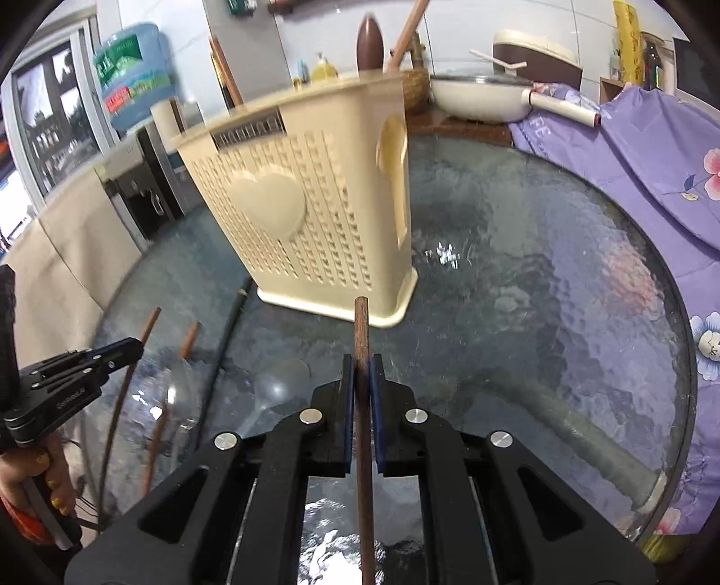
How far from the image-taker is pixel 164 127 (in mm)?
543

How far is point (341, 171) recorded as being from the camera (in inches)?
4.49

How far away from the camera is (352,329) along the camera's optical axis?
0.653 feet

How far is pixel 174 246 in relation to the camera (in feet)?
1.239

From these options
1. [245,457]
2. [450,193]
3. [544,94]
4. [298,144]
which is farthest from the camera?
[544,94]

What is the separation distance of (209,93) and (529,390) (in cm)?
107.4

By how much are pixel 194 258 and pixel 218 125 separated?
10.61 inches

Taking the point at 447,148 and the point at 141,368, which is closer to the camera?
the point at 141,368

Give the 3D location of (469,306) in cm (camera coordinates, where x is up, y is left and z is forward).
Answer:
(-1.2, -8.0, 19.3)

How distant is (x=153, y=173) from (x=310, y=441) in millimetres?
909

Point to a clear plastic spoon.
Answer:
(274, 384)

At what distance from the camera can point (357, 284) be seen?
0.176 m

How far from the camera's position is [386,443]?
6.7 cm

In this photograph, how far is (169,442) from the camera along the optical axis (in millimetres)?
150

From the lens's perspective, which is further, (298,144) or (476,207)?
(476,207)

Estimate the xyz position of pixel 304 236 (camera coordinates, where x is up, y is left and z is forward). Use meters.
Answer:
(0.032, 0.033, 0.159)

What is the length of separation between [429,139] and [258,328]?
49.2 centimetres

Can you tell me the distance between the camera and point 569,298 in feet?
0.576
